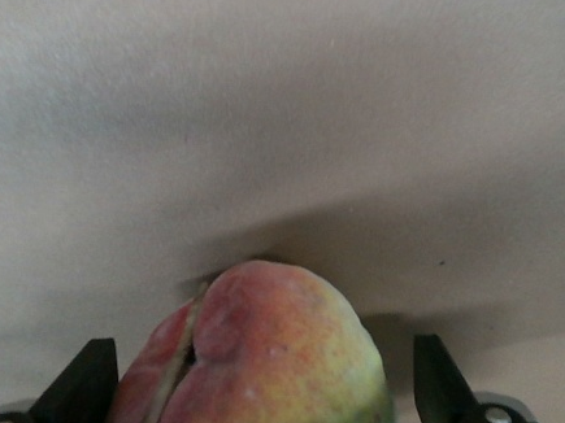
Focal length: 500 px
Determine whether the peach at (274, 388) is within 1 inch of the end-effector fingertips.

no

